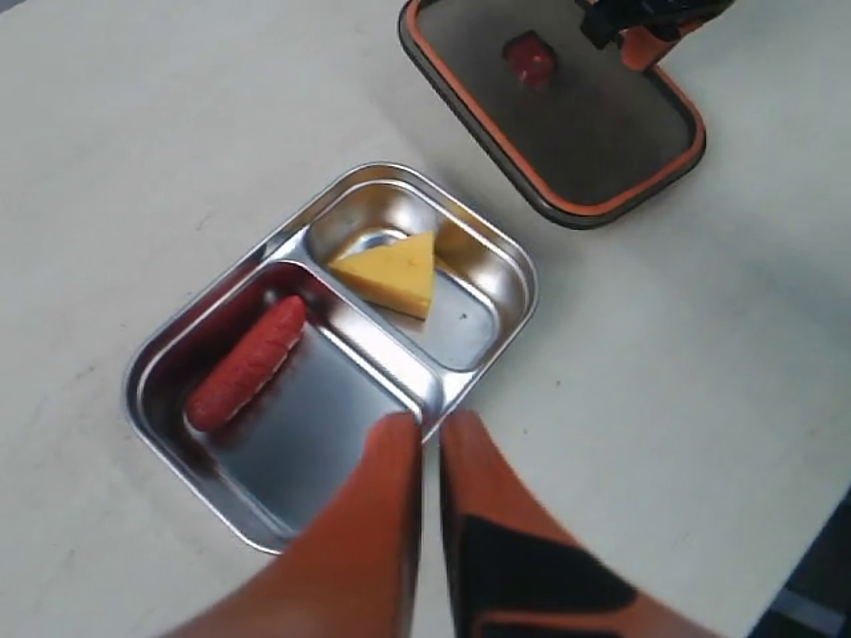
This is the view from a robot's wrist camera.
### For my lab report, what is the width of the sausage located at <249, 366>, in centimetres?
2.7 centimetres

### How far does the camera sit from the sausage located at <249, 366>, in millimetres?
386 millimetres

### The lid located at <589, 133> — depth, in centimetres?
51.2 centimetres

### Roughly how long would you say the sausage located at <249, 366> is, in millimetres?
95 millimetres

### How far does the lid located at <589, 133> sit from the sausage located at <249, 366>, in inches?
12.3 inches

